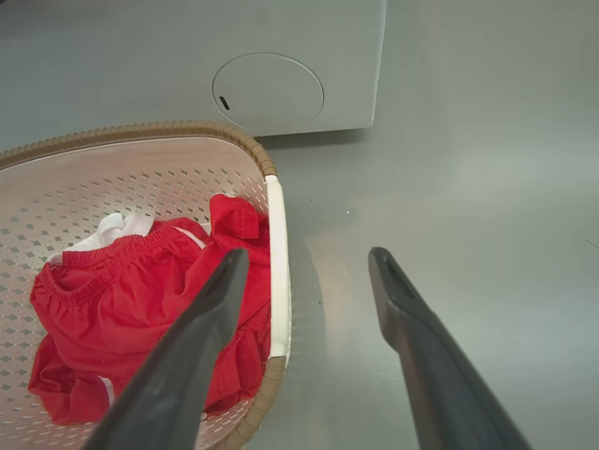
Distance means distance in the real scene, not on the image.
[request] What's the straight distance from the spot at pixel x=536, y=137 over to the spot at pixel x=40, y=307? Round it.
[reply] 56 cm
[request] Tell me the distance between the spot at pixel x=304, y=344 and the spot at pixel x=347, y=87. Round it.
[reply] 26 cm
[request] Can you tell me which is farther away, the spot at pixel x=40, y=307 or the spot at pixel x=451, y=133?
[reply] the spot at pixel x=451, y=133
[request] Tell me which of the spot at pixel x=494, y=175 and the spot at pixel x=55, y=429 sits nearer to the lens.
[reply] the spot at pixel x=55, y=429
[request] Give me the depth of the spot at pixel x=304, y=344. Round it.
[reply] 30 cm
